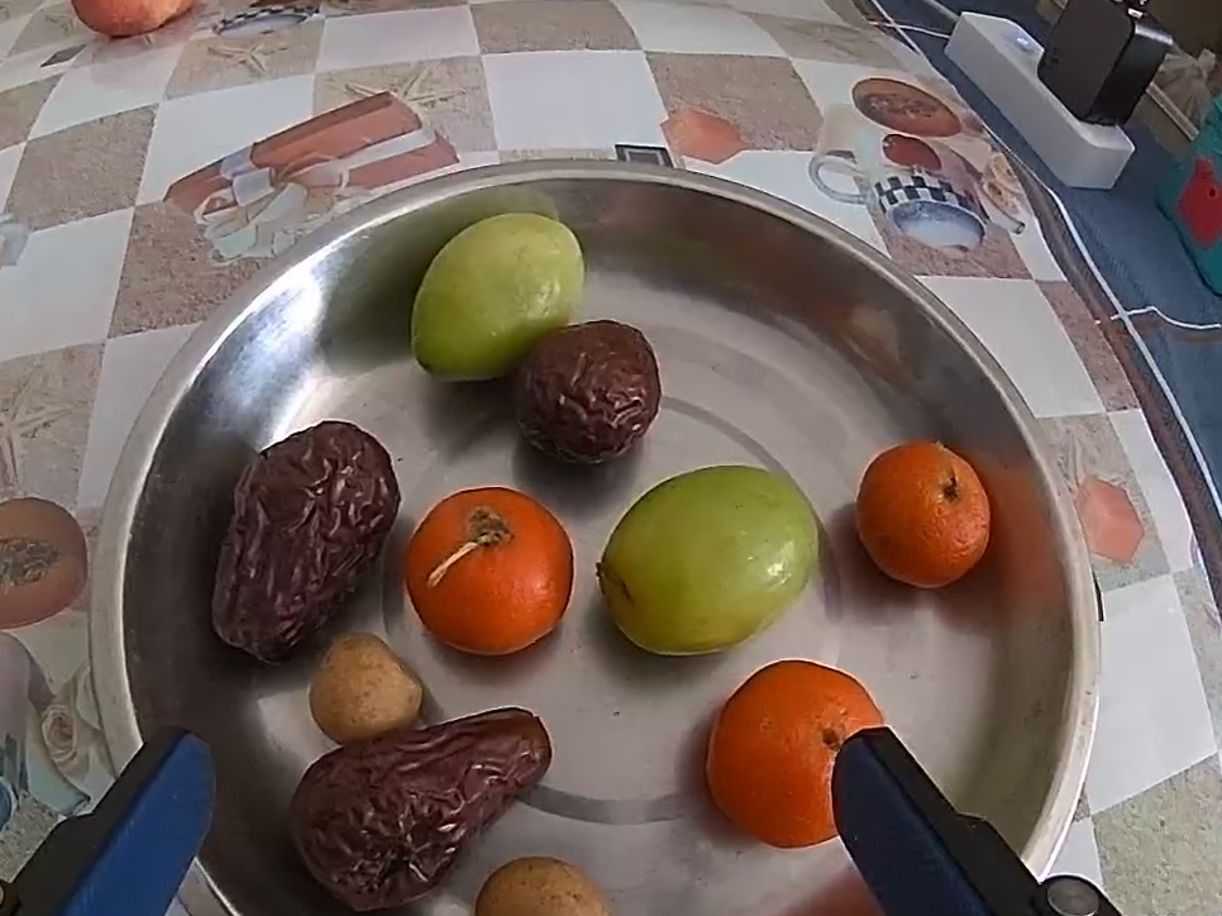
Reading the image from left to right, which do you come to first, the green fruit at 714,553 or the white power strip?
the green fruit

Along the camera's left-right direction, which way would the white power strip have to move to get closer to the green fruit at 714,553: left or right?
left

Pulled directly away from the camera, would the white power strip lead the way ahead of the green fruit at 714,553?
yes

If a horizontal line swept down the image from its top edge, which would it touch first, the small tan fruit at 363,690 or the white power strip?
the white power strip

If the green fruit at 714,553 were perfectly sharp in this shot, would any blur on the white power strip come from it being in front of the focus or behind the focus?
behind the focus

